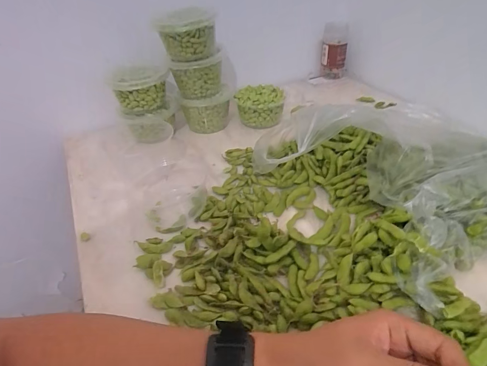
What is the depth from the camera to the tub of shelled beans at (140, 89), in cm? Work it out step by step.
Edges: (112, 89), (166, 89)
Actual span parallel to the image plane ≈ 10.0 cm
Apparent span = 166 − 112 = 54 px
Focal length ≈ 330 px
Depth = focal length × actual span ÷ apparent span = 330 × 10.0 ÷ 54 = 61.1 cm
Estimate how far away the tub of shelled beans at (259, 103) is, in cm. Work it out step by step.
Edges: (234, 97), (284, 97)
Actual span parallel to the image plane ≈ 10.5 cm
Apparent span = 284 − 234 = 50 px
Depth = focal length × actual span ÷ apparent span = 330 × 10.5 ÷ 50 = 69.3 cm
